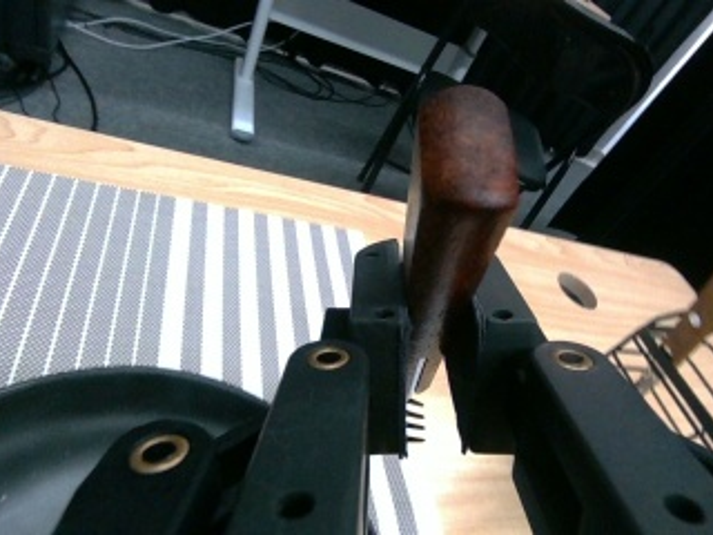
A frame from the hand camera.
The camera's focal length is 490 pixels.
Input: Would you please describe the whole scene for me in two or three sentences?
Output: A black gripper is holding an object by its dark brown wooden handle above a light wood table. On the table are a striped grey and white mat, a dark round dish and part of a wire rack. Behind the table, a black chair, a pale metal table leg and some loose cables can be seen on a grey floor.
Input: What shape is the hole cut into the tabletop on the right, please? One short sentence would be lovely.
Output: The hole in the tabletop is round.
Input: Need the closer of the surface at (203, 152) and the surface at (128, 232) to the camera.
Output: The surface at (128, 232) is in front.
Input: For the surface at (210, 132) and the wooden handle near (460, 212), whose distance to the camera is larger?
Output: It's the surface at (210, 132).
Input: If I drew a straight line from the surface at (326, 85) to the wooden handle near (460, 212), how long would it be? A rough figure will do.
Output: They're about 2.1 metres apart.
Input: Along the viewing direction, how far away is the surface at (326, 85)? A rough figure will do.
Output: 2.0 metres, roughly.
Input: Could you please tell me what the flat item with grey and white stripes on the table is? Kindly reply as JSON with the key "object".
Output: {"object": "placemat"}
